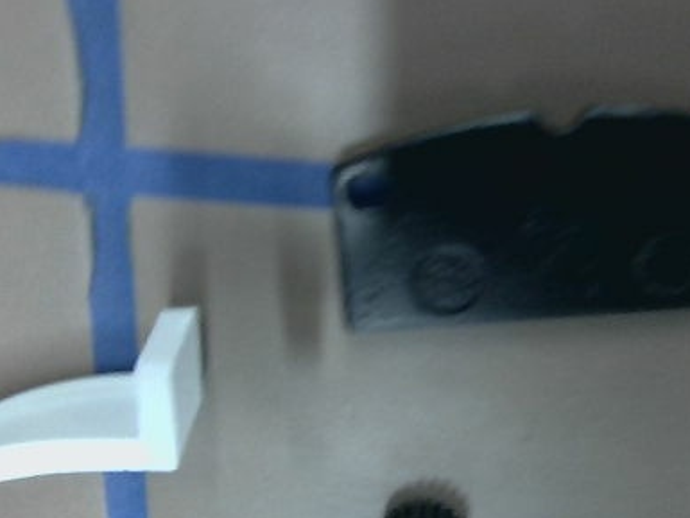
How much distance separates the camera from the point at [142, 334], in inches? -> Around 8.1 inches
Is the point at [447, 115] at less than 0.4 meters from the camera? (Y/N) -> Y
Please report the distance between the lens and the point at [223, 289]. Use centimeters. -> Around 20.2 centimeters
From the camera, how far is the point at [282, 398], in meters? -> Around 0.210 meters
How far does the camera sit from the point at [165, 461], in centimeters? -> Around 17.8 centimeters
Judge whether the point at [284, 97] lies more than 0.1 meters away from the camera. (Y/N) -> Y
